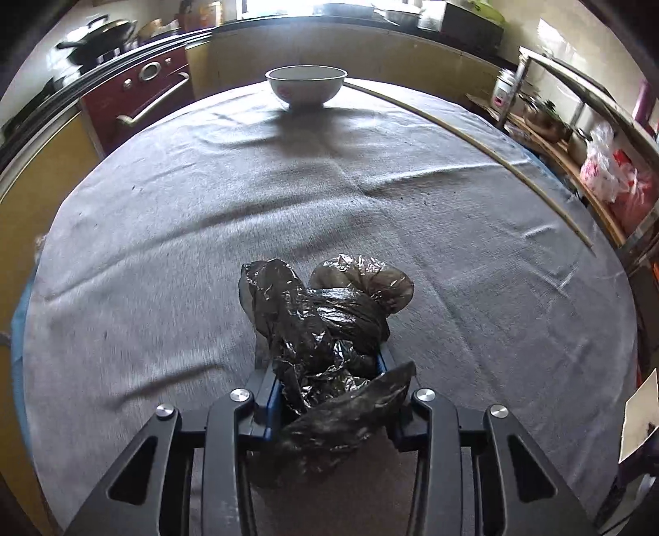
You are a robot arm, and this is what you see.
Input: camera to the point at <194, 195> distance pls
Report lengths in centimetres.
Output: 20.2 cm.
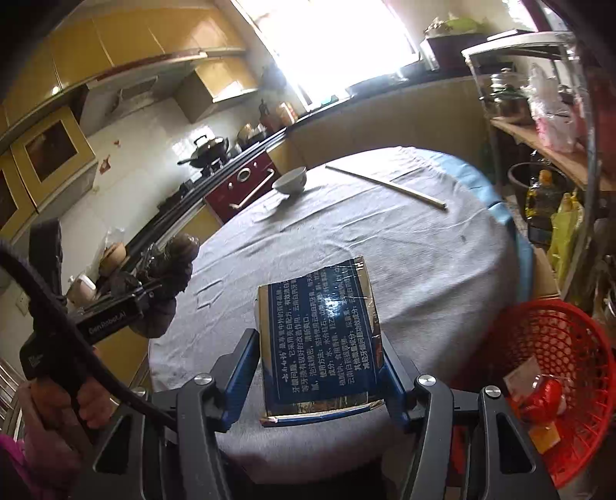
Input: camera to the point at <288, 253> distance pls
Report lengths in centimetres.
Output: 45.6 cm.
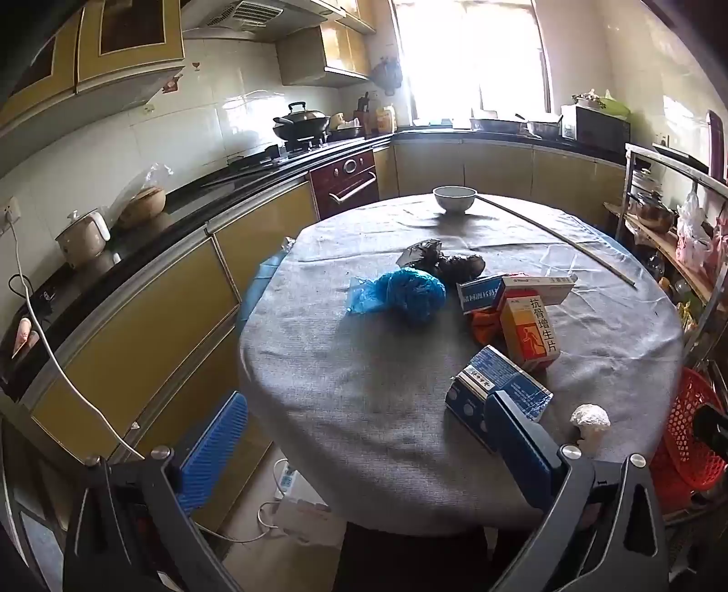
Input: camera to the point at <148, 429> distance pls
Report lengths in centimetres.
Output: 41.1 cm.
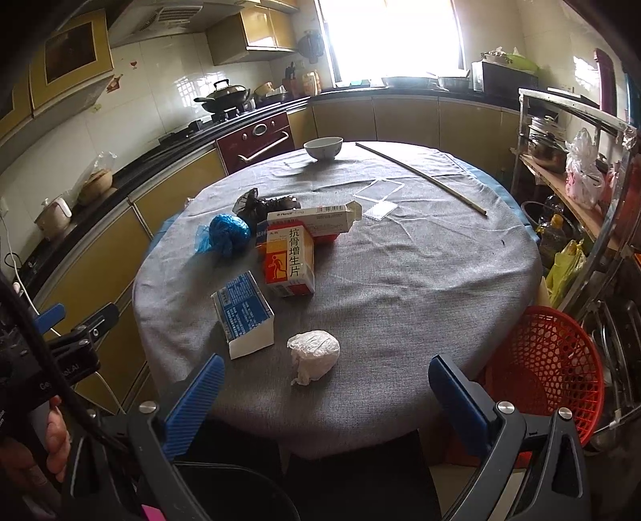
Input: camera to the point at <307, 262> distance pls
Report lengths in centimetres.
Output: 29.1 cm.
